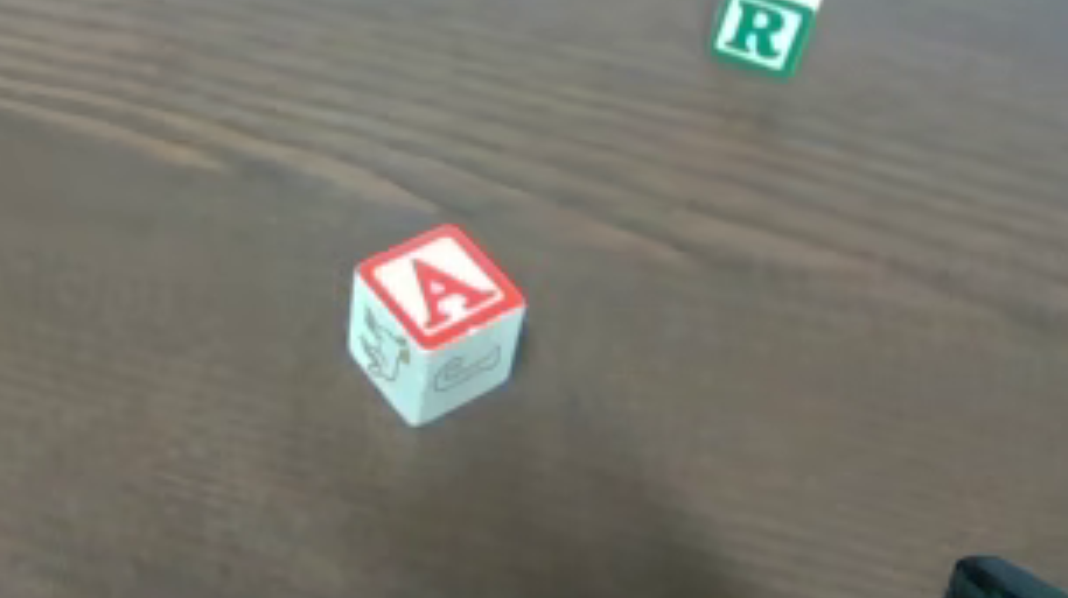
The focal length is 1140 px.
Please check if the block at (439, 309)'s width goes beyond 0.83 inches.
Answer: yes
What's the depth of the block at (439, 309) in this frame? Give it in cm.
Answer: 26.0 centimetres
